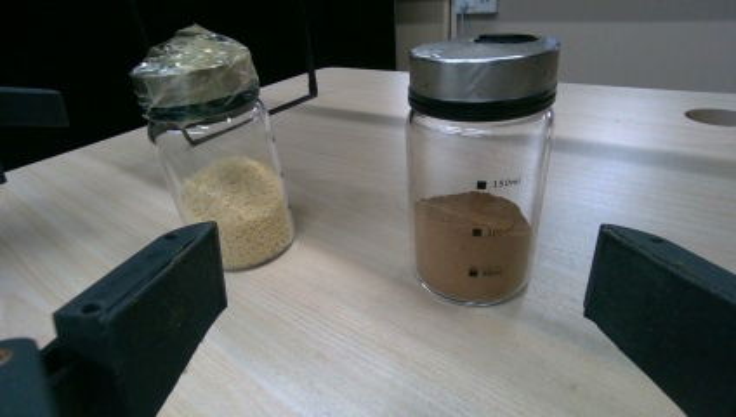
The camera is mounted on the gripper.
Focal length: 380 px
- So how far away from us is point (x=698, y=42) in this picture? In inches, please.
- 46.8 in.
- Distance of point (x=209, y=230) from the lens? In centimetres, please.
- 7.9 cm.
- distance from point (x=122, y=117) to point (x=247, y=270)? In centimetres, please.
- 112.8 cm.
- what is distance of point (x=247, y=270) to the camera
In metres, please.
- 0.211 m.
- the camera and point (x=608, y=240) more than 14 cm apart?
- No.
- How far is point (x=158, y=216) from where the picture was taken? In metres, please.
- 0.271 m.
